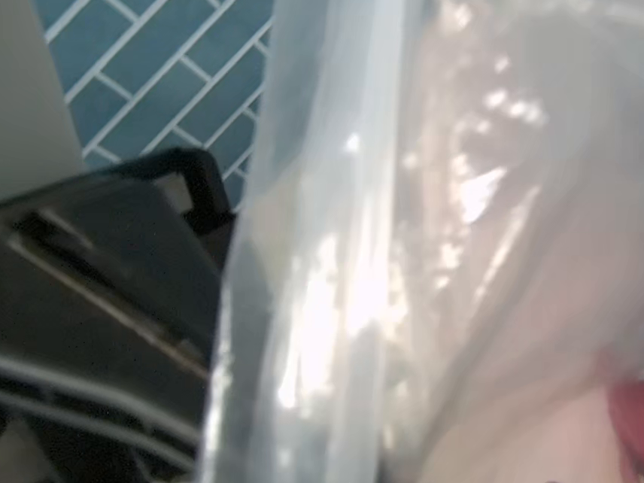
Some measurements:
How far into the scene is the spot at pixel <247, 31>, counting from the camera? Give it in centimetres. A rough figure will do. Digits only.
58

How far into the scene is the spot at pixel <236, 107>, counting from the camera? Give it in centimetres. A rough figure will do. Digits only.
62

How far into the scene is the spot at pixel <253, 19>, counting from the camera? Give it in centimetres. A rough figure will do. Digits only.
58

